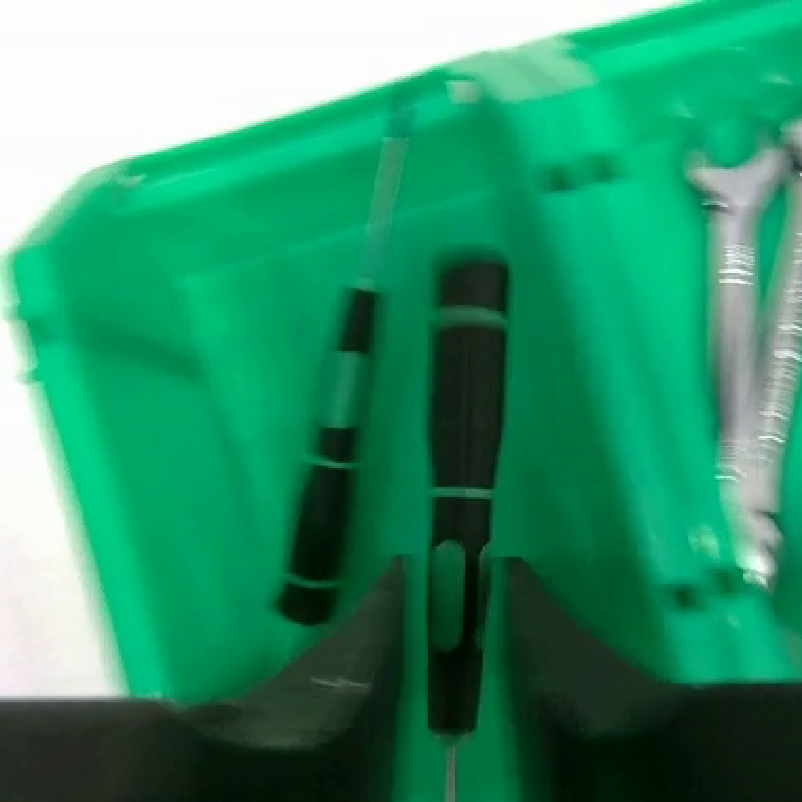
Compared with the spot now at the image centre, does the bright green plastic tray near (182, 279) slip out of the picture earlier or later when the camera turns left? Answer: later
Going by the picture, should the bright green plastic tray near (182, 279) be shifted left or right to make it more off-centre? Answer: left
